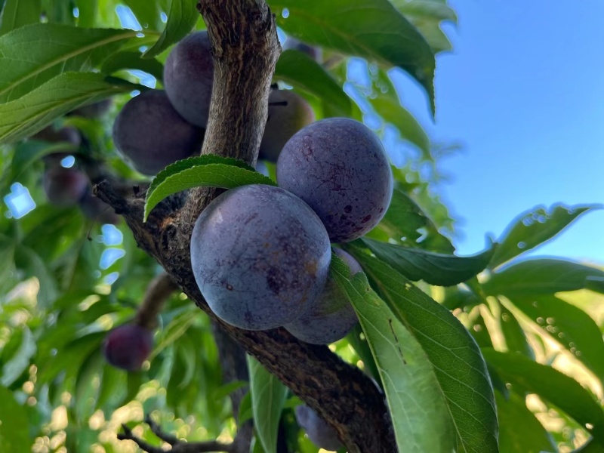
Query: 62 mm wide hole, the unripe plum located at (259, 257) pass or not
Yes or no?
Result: yes
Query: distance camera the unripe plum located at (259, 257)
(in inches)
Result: Around 9.8 in.
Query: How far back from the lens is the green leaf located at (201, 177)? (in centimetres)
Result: Approximately 26.1 cm.
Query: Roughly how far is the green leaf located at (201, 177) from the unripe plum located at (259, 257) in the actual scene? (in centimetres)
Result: Roughly 3.6 cm.
